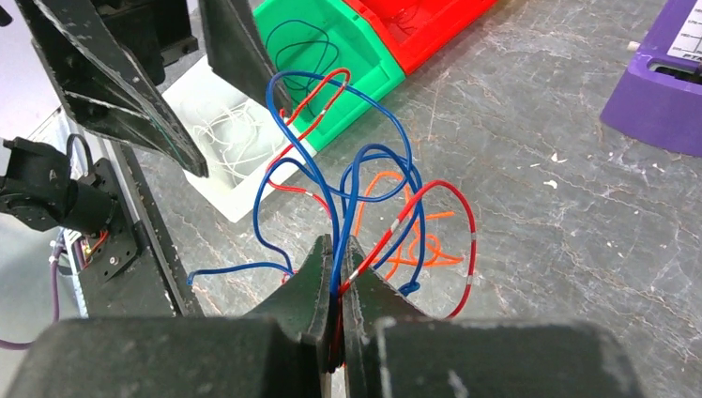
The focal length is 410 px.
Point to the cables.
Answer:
(358, 172)

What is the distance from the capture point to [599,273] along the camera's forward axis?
318 mm

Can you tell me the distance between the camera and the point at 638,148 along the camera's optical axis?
1.109 ft

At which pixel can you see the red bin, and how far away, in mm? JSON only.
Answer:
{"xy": [443, 40], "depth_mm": 415}

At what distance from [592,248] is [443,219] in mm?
121

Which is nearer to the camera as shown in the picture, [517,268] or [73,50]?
[73,50]

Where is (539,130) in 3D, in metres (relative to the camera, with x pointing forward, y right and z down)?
(0.375, 0.172, -0.063)

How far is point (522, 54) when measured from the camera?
1.338 feet

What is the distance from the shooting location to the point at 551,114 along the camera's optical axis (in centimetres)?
37.6

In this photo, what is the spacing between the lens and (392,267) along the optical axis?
37.9 centimetres

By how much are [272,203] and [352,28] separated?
20.8 cm

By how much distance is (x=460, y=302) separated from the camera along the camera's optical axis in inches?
13.70

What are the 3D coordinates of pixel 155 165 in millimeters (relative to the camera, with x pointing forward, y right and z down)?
(566, -278, -47)

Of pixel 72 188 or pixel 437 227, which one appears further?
pixel 72 188

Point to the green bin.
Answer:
(368, 64)

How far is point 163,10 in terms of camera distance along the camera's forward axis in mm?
232

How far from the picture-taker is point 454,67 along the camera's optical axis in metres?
0.43

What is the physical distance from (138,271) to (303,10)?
0.38m

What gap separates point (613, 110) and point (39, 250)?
752 mm

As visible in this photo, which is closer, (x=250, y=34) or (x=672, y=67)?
(x=250, y=34)
